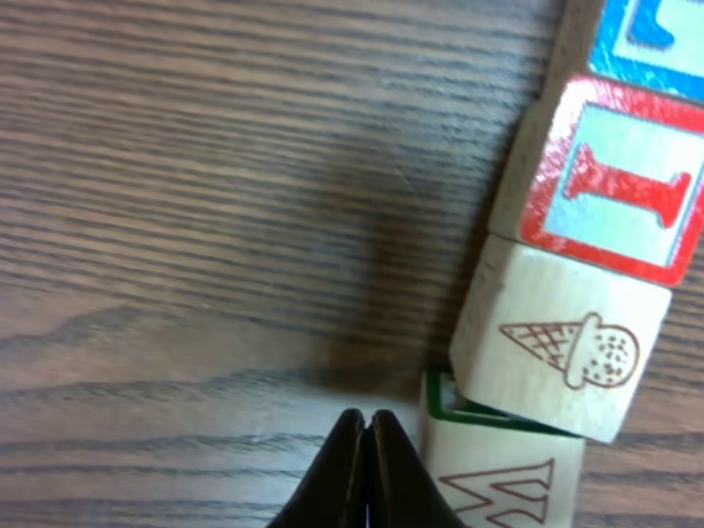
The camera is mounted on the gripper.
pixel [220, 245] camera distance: 12.0 centimetres.
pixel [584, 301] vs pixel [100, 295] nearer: Pixel [584, 301].
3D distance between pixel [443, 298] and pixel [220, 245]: 5.7 centimetres.
